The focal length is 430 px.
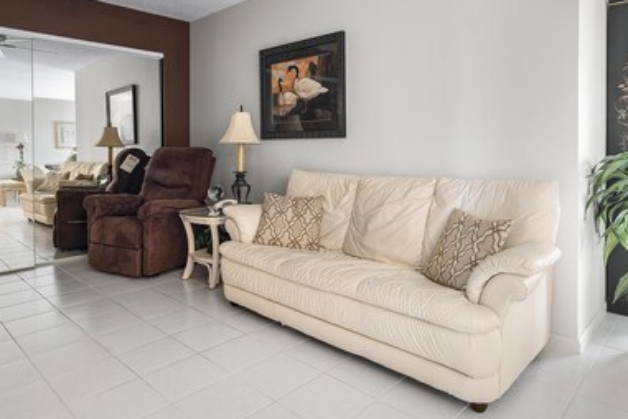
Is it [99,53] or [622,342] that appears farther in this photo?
[99,53]

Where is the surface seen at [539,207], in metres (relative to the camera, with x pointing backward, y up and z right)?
(-2.28, 0.03, 1.20)

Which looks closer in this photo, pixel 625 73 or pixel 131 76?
pixel 625 73

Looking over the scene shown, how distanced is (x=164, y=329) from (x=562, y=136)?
2.66 meters

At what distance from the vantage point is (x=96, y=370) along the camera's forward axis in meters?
2.34

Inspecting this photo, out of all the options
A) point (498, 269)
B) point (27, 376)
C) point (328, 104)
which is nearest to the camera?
point (498, 269)

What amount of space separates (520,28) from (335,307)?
6.38 ft

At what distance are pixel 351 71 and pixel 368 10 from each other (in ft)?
1.58

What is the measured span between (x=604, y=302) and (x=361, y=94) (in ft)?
7.32

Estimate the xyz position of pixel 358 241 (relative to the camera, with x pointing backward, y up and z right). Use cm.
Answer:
(-293, -20, 30)

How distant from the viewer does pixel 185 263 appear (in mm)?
4242

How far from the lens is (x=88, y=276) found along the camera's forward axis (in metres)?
4.05

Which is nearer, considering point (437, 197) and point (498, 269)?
point (498, 269)

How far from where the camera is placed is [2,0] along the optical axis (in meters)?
3.68

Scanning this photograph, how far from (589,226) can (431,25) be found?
1.62 metres

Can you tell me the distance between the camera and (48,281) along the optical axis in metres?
3.93

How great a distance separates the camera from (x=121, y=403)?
2058mm

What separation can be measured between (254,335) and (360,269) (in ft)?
2.56

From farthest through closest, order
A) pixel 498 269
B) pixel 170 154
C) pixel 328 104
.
pixel 170 154 → pixel 328 104 → pixel 498 269

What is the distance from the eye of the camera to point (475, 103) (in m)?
2.67

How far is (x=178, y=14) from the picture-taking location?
472 cm

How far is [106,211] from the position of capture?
407cm

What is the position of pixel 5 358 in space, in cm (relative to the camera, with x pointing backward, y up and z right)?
(-248, -78, -167)
